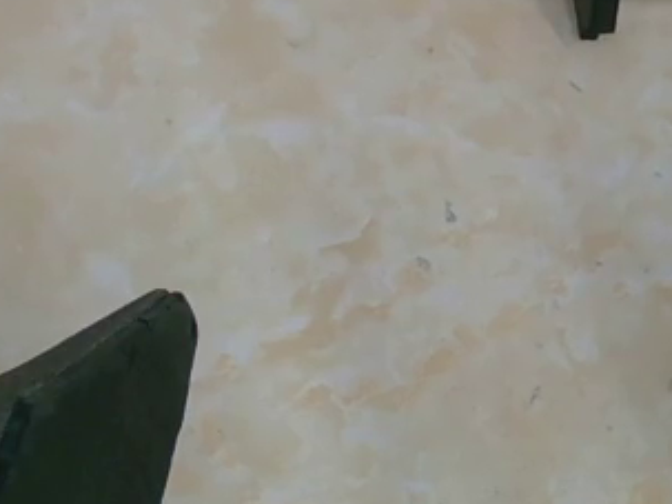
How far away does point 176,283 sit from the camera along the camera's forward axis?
1.214 ft

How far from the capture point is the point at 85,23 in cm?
39.8

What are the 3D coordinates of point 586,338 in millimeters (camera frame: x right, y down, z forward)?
(104, 36, 388)

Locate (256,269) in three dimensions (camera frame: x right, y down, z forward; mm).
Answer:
(-29, 6, 376)

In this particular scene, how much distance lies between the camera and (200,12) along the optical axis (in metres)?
0.41

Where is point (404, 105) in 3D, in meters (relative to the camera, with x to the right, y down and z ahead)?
(0.030, -0.063, 0.409)

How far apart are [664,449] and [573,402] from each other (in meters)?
0.04

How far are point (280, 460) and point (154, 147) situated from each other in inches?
5.13

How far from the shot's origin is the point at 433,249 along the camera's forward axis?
39.0 cm

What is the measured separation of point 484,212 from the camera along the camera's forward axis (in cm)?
40.0

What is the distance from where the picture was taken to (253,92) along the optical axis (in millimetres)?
400

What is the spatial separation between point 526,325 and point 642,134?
0.11 meters

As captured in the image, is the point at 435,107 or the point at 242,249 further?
the point at 435,107

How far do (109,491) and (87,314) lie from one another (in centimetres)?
24.7

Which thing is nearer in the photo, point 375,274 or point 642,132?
point 375,274

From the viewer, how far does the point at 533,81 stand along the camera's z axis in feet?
1.39

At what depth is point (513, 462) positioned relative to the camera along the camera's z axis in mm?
367

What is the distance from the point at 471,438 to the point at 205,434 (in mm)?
99

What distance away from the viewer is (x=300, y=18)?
1.361 feet

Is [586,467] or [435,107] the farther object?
[435,107]
